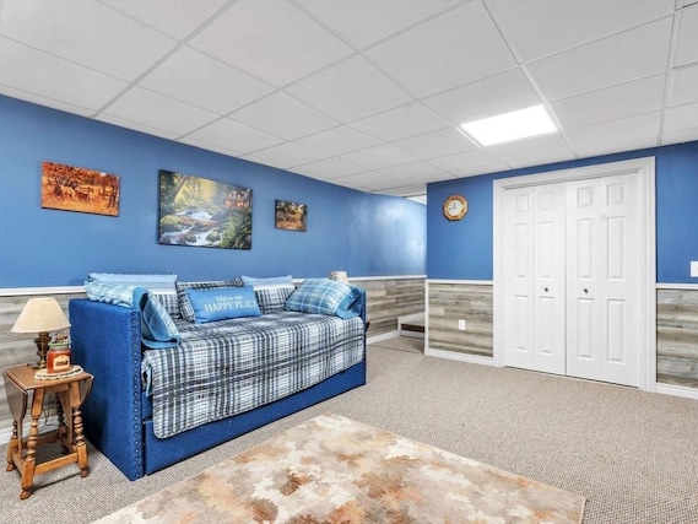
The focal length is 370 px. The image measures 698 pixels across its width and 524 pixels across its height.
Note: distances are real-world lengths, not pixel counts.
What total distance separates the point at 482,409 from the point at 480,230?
2.34 metres

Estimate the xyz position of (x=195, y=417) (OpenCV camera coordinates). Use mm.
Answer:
(-922, 934, 2185)

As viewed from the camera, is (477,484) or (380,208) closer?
(477,484)

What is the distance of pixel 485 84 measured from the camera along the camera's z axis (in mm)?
2318

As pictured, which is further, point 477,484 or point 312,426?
point 312,426

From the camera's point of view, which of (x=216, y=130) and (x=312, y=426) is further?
(x=216, y=130)

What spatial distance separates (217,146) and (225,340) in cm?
205

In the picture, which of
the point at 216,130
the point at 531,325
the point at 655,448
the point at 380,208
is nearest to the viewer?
the point at 655,448

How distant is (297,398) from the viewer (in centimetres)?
289

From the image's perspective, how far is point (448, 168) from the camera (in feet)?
14.3

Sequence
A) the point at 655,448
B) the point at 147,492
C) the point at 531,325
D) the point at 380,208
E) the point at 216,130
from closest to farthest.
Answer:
the point at 147,492 < the point at 655,448 < the point at 216,130 < the point at 531,325 < the point at 380,208

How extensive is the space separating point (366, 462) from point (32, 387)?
1.80 m

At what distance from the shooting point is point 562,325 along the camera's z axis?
13.5 feet

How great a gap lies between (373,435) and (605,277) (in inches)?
120

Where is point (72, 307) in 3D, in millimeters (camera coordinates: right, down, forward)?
(-1940, 318, 2537)

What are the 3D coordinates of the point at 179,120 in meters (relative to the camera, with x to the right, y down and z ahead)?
(-1.35, -1.12, 2.90)

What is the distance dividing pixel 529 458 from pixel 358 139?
2.75 metres

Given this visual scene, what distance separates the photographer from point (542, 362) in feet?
13.9

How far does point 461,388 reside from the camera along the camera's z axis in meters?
3.59

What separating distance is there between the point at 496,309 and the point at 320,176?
2.74 meters

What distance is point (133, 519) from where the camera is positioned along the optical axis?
5.29ft

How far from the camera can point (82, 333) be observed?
2.41 meters

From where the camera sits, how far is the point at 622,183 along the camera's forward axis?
3.81 metres
